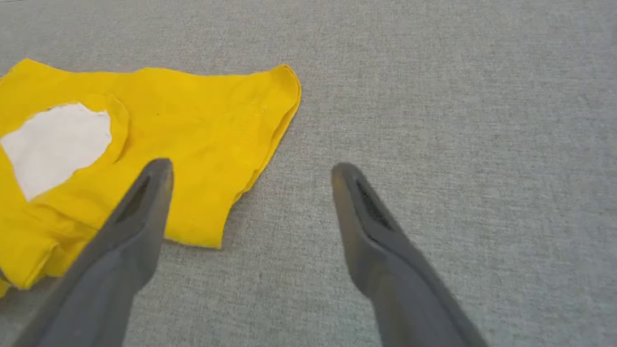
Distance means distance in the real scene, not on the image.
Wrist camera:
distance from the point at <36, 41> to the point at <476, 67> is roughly 32.1 cm
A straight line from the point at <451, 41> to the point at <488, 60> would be 2.3 cm long.
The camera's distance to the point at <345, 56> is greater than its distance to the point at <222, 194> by 5.9 cm.
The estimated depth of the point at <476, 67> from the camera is 21.9 cm.
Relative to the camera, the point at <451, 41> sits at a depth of 23.2 cm.
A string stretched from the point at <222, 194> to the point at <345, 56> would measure 11.3 cm.
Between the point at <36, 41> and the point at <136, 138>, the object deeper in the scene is the point at <36, 41>.
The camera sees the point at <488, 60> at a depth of 22.1 cm.
